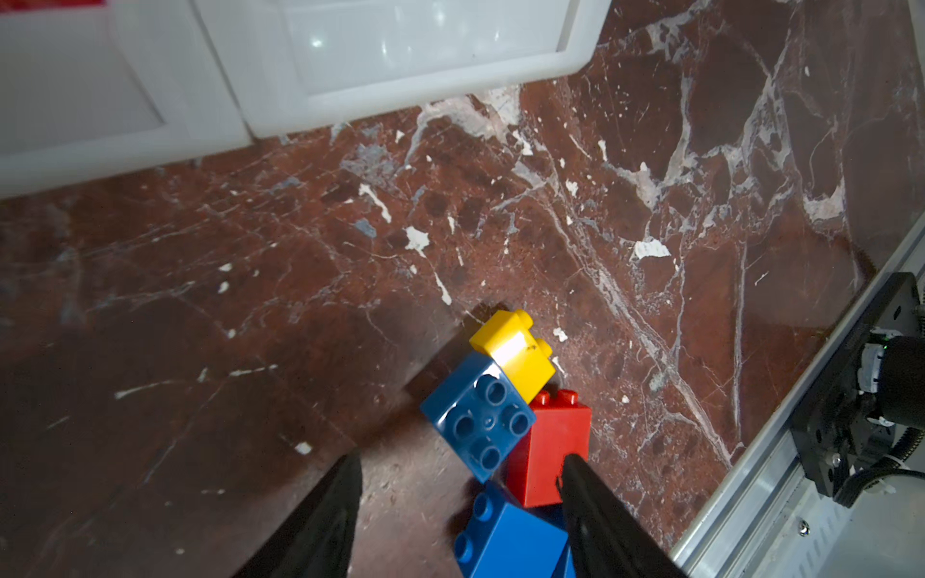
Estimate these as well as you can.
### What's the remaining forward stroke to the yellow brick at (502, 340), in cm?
4.4 centimeters

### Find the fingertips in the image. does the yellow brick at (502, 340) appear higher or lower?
higher

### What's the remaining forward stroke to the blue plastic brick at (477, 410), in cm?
2.6 centimeters

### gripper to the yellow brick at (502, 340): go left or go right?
right

